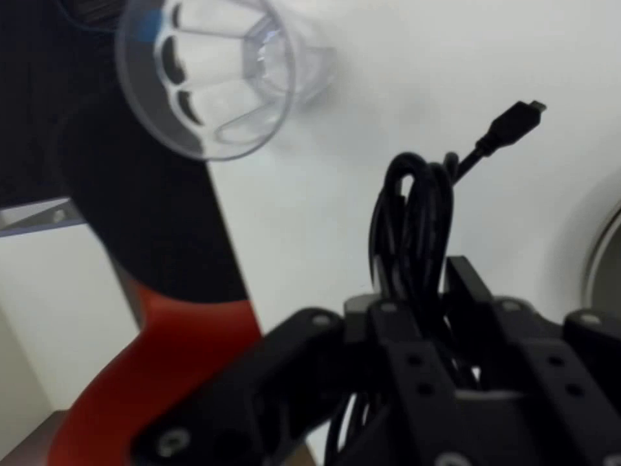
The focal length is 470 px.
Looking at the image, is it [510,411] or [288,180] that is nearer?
[510,411]

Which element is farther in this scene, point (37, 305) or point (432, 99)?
point (37, 305)

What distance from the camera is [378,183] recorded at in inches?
15.44

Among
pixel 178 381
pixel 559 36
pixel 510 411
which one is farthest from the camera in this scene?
pixel 178 381

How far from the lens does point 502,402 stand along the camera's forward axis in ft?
0.305

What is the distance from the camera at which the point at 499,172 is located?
0.360 m

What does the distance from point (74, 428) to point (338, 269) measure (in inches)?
17.84

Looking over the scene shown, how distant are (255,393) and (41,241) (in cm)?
104.7

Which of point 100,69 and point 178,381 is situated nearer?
point 178,381

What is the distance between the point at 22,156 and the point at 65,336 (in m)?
0.610

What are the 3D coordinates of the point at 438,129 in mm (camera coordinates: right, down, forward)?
(99, -80, 362)

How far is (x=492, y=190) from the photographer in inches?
14.43

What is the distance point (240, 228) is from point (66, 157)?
0.453 m

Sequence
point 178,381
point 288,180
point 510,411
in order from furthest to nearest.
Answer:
point 178,381
point 288,180
point 510,411

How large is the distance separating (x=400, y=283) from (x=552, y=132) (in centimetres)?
26.1

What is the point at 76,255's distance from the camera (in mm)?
992

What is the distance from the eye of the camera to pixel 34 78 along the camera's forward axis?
1.315m

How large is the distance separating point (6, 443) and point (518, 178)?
1183mm

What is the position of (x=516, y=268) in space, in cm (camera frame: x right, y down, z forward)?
(17.0, 2.9, 38.3)

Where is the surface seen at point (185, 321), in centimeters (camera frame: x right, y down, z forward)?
(-20.5, 14.5, 79.3)

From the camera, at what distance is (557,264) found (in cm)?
37.2

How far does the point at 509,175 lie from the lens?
14.13 inches

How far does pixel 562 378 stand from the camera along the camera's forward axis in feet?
0.294
